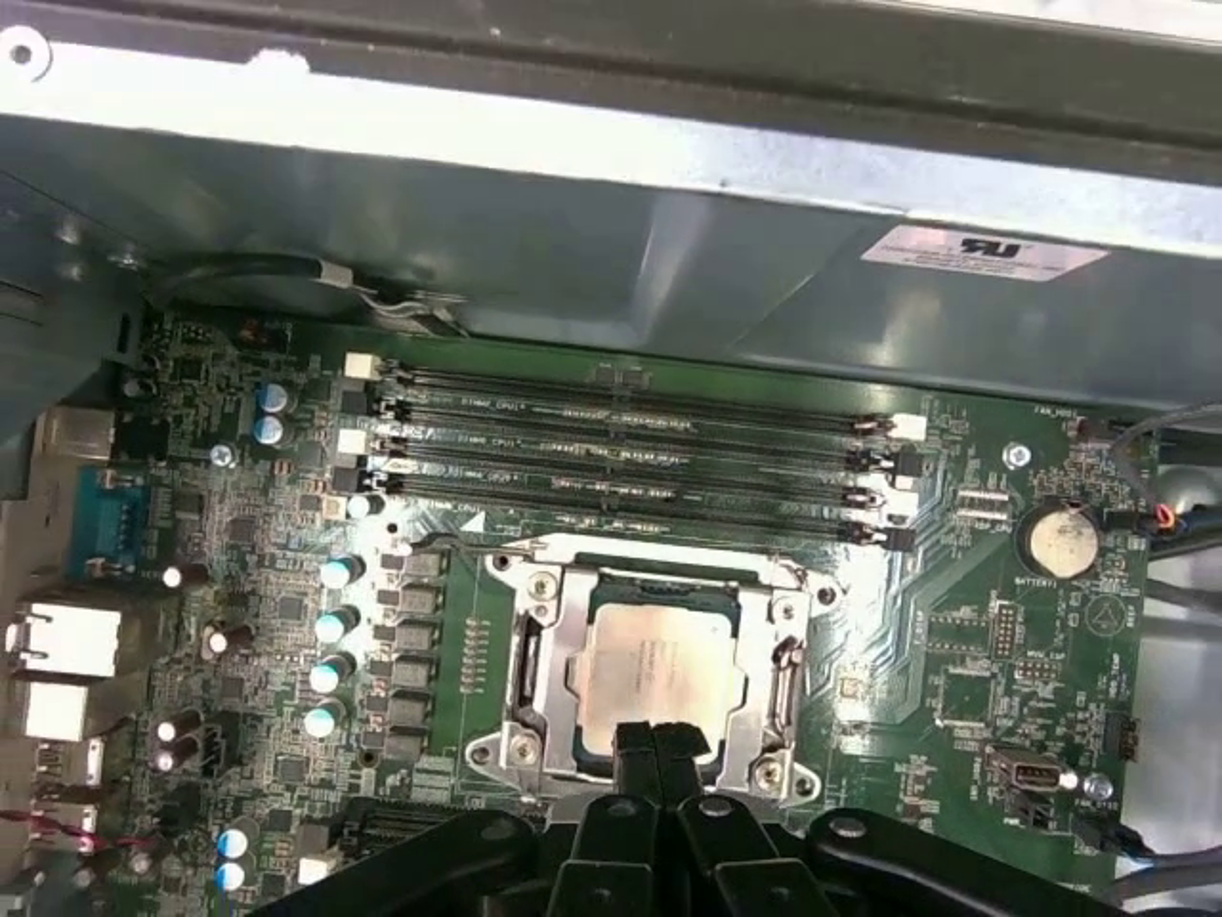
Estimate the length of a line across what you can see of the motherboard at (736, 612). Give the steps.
Physical span ~ 27.9 cm
Edge pixels: (180, 612), (1138, 612)
Span in pixels = 1138 - 180 = 958 px
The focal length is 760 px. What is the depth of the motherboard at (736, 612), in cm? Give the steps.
Depth = focal length * physical span / span in pixels = 760 * 27.9 / 958 = 22.1 cm
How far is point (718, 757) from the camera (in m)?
0.211
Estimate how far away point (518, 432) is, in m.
0.216
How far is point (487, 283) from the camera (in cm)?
17.7
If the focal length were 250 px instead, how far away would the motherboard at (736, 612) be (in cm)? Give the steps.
Depth = focal length * physical span / span in pixels = 250 * 27.9 / 958 = 7.3 cm
